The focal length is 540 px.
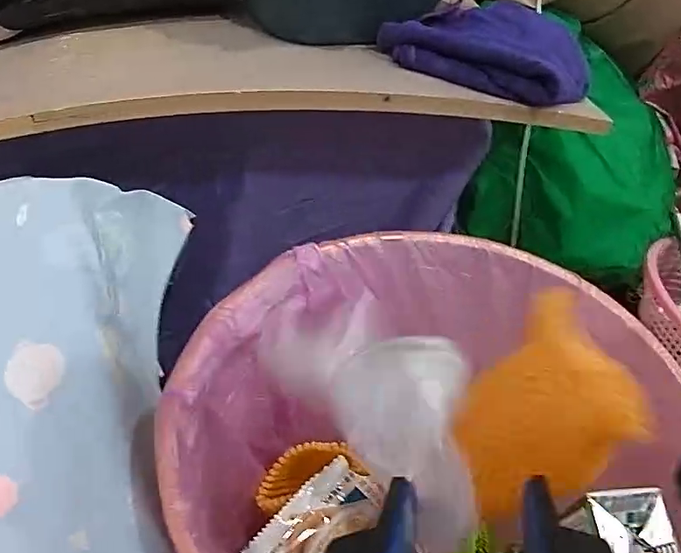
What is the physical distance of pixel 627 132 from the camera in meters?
0.629

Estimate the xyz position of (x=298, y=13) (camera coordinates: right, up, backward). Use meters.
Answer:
(-0.049, 0.241, -0.455)

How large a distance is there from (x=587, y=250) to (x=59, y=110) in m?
0.579

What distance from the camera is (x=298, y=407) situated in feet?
0.973

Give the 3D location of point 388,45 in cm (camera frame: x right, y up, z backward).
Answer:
(3.4, 21.1, -46.1)

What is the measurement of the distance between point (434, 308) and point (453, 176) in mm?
328

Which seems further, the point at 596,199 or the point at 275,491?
the point at 596,199

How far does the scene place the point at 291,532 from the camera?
0.781 ft

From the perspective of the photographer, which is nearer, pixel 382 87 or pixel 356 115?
pixel 382 87

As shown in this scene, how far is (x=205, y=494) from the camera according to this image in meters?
0.192

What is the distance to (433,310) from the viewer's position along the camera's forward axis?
298 millimetres

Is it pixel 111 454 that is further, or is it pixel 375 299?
pixel 375 299

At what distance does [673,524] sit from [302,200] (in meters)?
0.468

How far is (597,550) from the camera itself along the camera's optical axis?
0.081 m

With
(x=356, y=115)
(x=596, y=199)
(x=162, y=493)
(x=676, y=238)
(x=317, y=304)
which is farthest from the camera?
(x=676, y=238)

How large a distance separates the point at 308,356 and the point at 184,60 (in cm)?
30.6

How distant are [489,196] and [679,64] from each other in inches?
17.35

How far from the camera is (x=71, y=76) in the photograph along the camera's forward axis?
407 mm

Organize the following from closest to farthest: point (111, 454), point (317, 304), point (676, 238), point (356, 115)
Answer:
point (111, 454) → point (317, 304) → point (356, 115) → point (676, 238)

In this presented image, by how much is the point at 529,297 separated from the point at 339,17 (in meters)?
0.321

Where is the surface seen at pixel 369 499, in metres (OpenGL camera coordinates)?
(0.012, -0.111, -0.253)

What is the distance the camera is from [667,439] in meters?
0.219

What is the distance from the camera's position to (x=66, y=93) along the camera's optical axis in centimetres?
38.4
